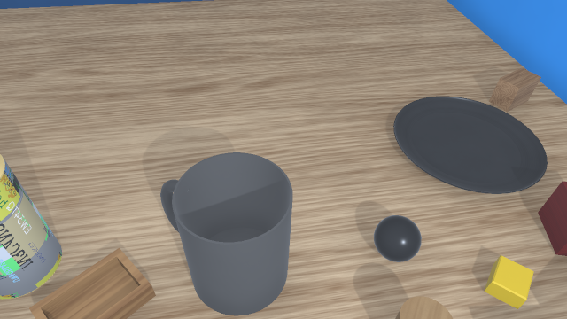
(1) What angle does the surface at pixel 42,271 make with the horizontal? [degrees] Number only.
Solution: 90
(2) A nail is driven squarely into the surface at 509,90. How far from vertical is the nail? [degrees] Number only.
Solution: 90
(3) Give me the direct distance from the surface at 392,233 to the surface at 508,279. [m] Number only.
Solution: 0.106
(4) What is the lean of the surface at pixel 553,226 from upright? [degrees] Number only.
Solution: 0
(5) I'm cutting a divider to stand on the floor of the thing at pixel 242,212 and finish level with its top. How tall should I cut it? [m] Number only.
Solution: 0.100
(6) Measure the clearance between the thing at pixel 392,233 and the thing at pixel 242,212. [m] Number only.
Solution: 0.082
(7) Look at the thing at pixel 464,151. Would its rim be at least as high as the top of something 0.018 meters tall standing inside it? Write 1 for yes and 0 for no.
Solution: 0
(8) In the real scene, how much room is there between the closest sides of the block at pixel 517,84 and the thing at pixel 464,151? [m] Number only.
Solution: 0.023
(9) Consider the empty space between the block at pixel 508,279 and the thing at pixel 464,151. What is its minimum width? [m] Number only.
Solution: 0.082
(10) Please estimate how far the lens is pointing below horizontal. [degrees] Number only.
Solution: 44
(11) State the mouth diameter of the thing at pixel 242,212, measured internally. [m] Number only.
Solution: 0.084
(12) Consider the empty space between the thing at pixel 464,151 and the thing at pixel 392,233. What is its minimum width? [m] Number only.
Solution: 0.087
